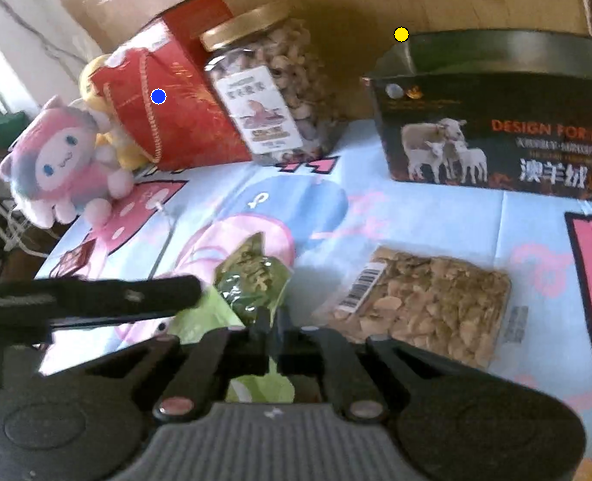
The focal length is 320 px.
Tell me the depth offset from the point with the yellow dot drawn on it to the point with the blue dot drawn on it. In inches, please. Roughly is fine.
2 inches.
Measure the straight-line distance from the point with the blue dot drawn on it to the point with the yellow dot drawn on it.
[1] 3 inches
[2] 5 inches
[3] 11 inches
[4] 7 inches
[3]
